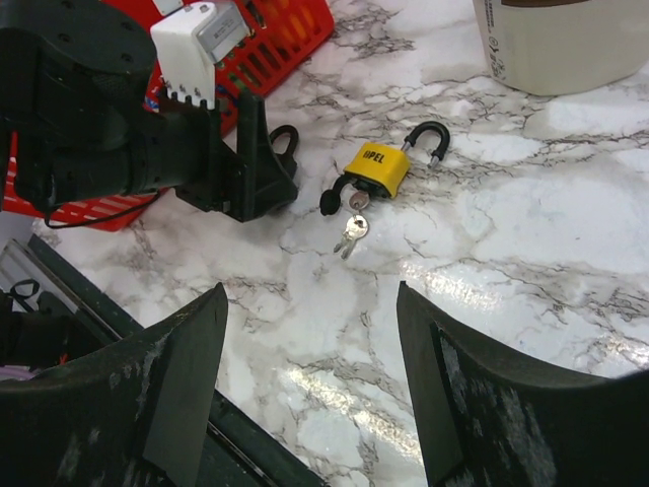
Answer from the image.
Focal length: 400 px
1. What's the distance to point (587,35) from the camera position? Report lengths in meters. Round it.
approximately 0.24 meters
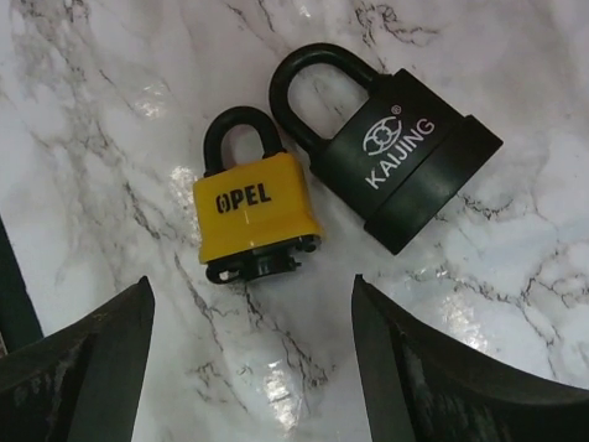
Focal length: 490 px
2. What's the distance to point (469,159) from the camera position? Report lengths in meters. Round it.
approximately 0.17 meters
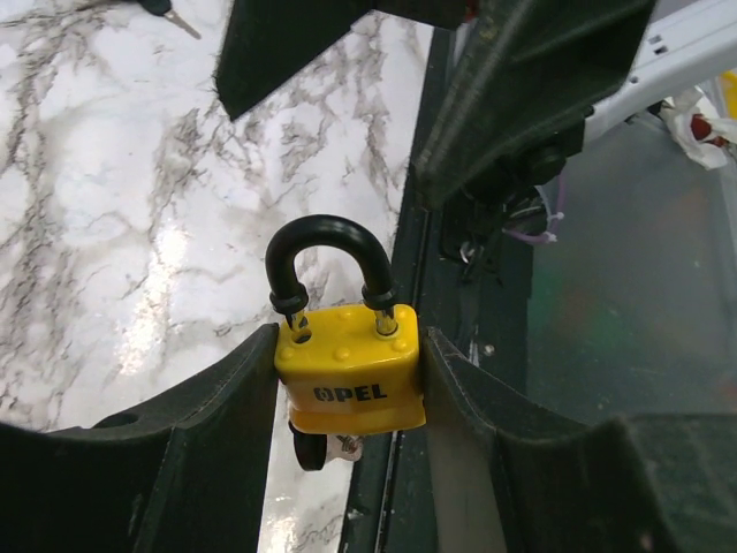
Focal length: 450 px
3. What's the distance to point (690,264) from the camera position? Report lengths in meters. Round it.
approximately 0.61 meters
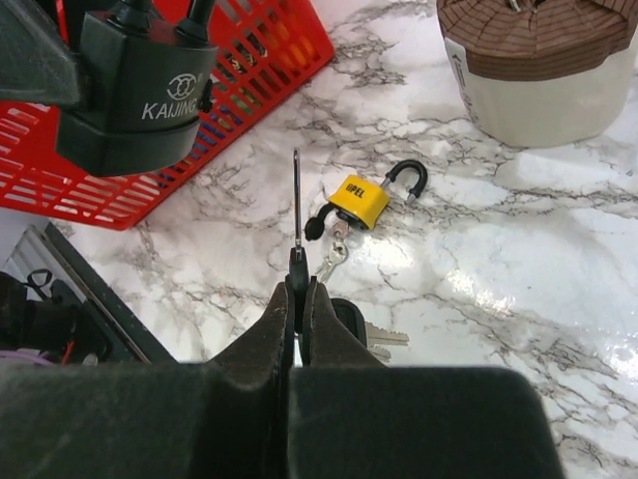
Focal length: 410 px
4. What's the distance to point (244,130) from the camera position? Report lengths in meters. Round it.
approximately 0.51 meters
